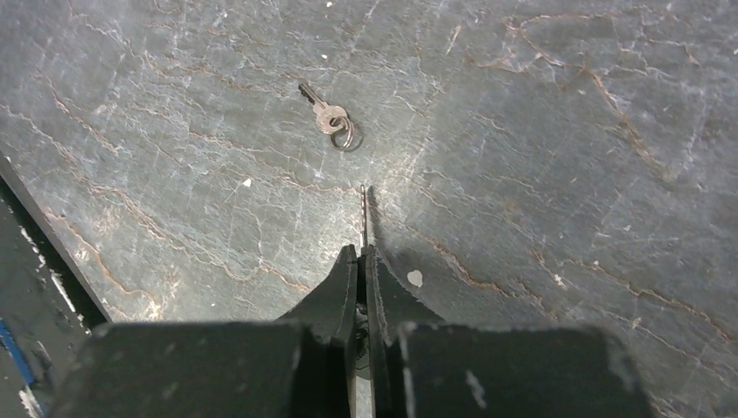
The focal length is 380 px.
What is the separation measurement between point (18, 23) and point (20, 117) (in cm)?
7.1

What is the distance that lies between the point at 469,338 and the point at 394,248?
0.427 ft

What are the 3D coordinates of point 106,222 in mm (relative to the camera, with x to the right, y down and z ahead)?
(-161, 7, 230)

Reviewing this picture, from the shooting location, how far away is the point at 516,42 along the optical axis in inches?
5.89

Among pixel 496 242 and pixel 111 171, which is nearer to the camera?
pixel 496 242

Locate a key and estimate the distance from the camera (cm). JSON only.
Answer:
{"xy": [362, 213], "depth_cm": 16.9}

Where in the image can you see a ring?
(349,132)

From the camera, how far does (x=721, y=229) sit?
12.3 centimetres

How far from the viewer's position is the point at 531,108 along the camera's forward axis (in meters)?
0.146

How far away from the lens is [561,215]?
141 mm

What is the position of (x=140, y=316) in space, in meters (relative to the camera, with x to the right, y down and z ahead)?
(-0.131, 0.061, 0.215)

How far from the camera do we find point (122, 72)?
0.232 meters

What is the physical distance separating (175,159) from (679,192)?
233 millimetres

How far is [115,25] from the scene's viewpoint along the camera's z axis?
0.237 meters

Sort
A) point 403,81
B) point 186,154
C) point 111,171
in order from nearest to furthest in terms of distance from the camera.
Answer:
point 403,81, point 186,154, point 111,171

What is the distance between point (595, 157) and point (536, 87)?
35 mm

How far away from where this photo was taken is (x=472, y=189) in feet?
0.501

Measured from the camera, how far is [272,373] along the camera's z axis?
0.031 m

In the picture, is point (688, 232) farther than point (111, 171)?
No
